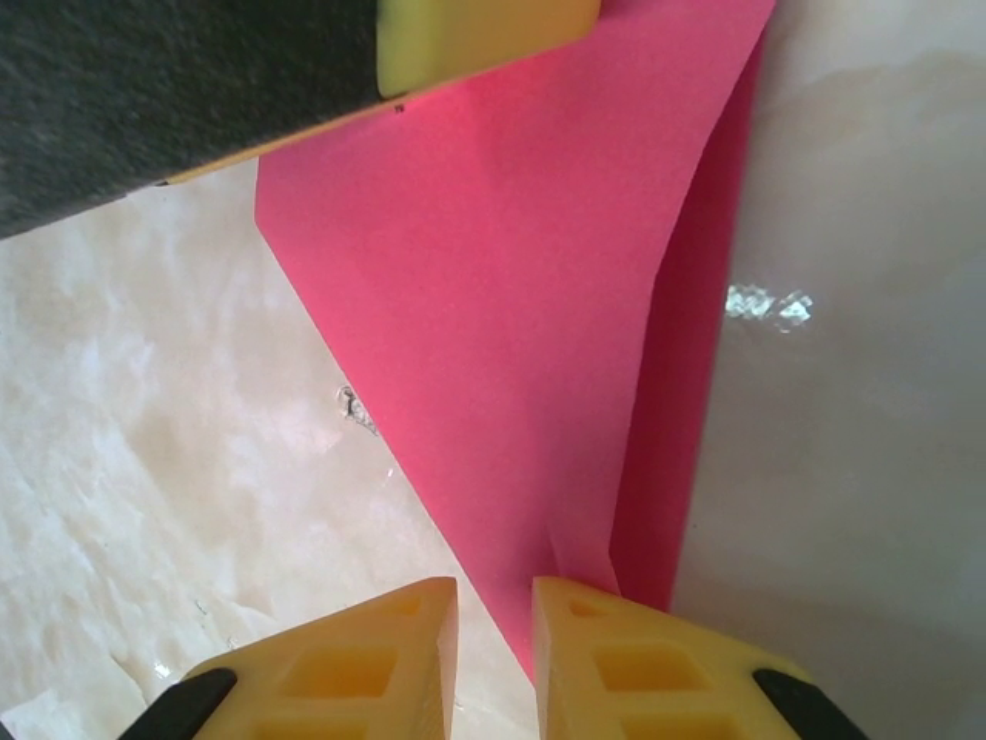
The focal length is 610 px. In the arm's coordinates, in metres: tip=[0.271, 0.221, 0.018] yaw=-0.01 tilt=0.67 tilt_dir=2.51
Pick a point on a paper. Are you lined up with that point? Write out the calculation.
Paper: pixel (470, 239)
Spot straight below the gripper: (533, 579)
Gap right in the picture ≈ -0.012 m
Gap up in the picture ≈ 0.058 m
Picture right, in the arm's axes = (cos(yaw), sin(yaw)) = (cos(-0.01), sin(-0.01)) = (1.000, -0.010)
Picture up, in the arm's axes = (-sin(yaw), cos(yaw)) = (0.010, 1.000)
Move = gap right × picture right + gap up × picture up = -0.012 × (1.000, -0.010) + 0.058 × (0.010, 1.000) = (-0.011, 0.058) m
Goal = tip + move = (0.271, 0.221) + (-0.011, 0.058) = (0.260, 0.279) m
Length of the move = √((-0.011)² + 0.058²) = 0.059 m
Lined up (within 0.02 m)? 0.059 ≥ 0.02, so no
